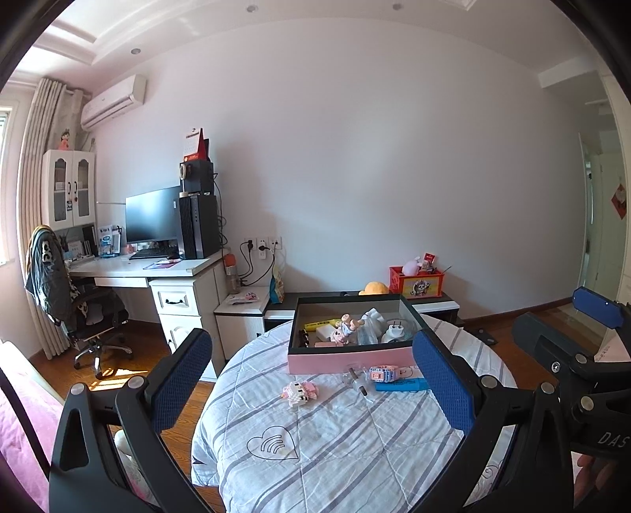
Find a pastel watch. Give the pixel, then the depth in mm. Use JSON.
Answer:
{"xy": [385, 373], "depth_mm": 354}

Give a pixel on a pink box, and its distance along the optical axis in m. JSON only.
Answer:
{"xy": [351, 361], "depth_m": 0.403}

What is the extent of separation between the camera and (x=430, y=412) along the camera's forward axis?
0.927 feet

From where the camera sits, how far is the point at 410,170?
147.5 cm

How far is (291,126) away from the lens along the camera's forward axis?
144.2cm

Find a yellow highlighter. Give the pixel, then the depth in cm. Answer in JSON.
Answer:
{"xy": [314, 325], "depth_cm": 56.4}

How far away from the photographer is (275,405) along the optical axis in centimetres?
33.0

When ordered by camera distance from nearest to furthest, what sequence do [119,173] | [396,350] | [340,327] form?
1. [396,350]
2. [340,327]
3. [119,173]

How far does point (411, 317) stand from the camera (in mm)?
534

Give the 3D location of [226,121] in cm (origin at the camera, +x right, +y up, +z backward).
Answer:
(-58.9, 97.2, -143.8)

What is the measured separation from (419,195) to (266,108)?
1208 millimetres

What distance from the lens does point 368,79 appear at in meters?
1.342

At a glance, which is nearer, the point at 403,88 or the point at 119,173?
the point at 403,88

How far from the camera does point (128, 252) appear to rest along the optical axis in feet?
5.282

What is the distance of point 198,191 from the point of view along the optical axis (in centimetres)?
127.7

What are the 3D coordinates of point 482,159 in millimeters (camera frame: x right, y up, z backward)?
(1337, 780, -1418)

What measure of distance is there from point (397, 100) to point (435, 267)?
1.216 m

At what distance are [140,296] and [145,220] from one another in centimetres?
76.7

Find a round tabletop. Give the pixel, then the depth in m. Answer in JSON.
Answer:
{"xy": [335, 442], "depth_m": 0.256}

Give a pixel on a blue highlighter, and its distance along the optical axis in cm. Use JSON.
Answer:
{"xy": [402, 384], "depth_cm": 34.5}

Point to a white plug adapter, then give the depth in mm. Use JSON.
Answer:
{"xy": [396, 334], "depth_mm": 436}

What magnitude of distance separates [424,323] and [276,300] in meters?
1.129
